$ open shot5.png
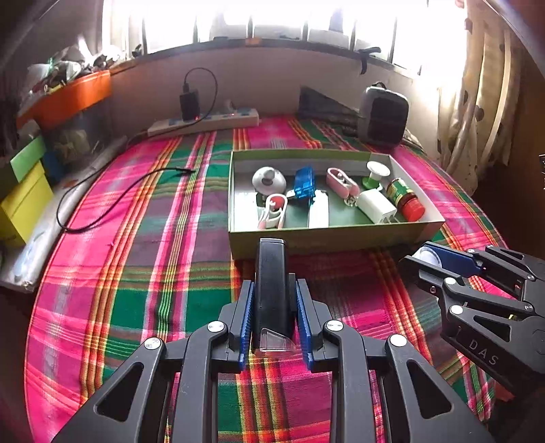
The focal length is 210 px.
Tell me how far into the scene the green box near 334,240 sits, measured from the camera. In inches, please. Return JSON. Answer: {"estimate_in": 7.0}
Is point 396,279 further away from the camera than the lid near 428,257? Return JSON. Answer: {"estimate": true}
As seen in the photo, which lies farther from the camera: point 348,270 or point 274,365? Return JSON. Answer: {"estimate": "point 348,270"}
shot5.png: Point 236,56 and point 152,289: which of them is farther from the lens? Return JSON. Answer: {"estimate": "point 236,56"}
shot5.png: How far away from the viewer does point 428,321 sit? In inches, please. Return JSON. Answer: {"estimate_in": 5.5}
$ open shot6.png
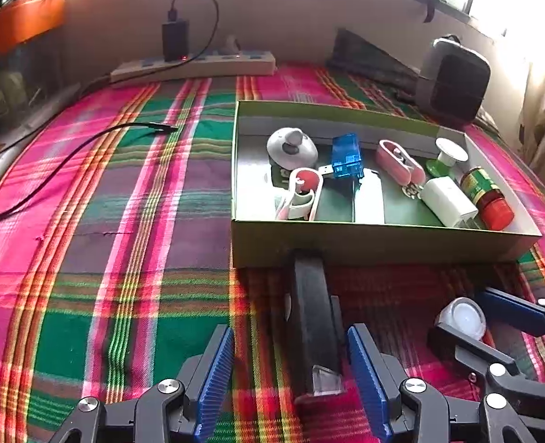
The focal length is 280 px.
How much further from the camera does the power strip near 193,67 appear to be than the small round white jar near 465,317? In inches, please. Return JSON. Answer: {"estimate_in": 9.8}
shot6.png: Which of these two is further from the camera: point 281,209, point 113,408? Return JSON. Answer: {"estimate": "point 281,209"}
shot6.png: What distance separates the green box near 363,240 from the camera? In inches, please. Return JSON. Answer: {"estimate_in": 5.5}
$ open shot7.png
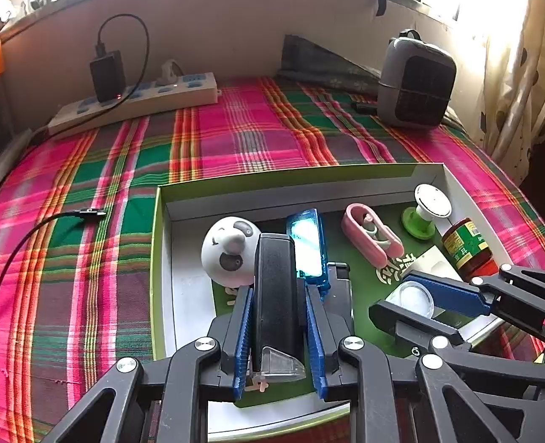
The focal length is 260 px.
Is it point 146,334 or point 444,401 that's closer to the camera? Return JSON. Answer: {"estimate": "point 444,401"}
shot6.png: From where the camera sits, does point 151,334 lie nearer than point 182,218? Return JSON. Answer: {"estimate": true}
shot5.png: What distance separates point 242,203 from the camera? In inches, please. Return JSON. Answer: {"estimate_in": 9.2}
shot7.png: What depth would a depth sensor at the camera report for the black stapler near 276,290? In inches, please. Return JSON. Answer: {"estimate_in": 4.1}
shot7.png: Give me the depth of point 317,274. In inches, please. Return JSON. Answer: {"estimate_in": 5.4}
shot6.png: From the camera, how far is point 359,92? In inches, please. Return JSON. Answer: {"estimate_in": 15.4}
